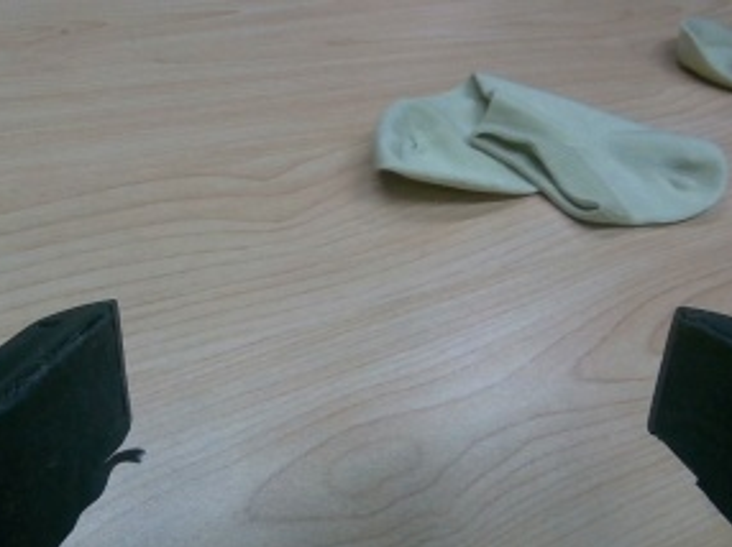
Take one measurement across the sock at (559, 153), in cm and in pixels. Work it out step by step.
Physical size: about 13.1 cm
Edge pixels: (389, 111), (719, 193)
Apparent size = sqrt((719 - 389)^2 + (193 - 111)^2) = 340 px
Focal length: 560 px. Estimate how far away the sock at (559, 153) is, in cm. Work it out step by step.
Distance = focal length * physical size / apparent size = 560 * 13.1 / 340 = 21.6 cm
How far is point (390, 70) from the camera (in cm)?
28.1
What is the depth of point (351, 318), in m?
0.17
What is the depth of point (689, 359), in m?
0.08
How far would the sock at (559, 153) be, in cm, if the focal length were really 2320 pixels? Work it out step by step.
Distance = focal length * physical size / apparent size = 2320 * 13.1 / 340 = 89.4 cm
